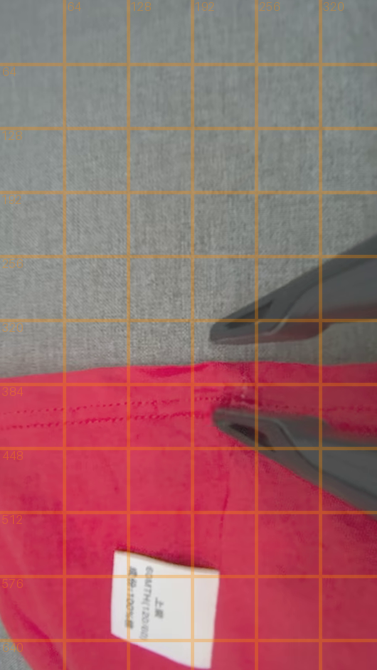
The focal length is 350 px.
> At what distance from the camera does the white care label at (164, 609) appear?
9.2 cm
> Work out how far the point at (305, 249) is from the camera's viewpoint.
10.6 cm
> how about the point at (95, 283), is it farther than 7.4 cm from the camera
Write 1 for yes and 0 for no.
1
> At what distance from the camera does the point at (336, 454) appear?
6.1 cm
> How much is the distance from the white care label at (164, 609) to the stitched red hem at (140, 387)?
6.5 cm
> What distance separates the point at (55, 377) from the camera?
11.0 cm
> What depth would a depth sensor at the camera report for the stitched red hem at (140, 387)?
10.3 cm
